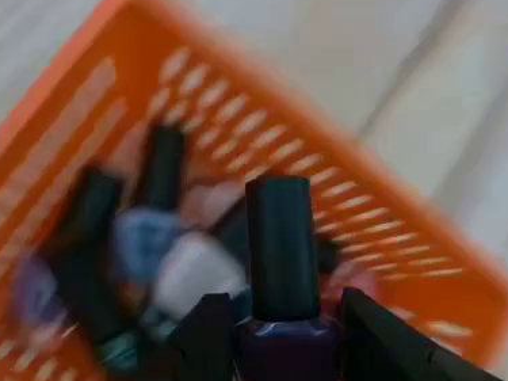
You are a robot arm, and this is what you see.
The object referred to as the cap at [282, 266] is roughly 30 mm long.
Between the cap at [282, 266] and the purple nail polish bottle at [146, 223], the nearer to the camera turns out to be the cap.
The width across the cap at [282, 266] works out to 14 mm.
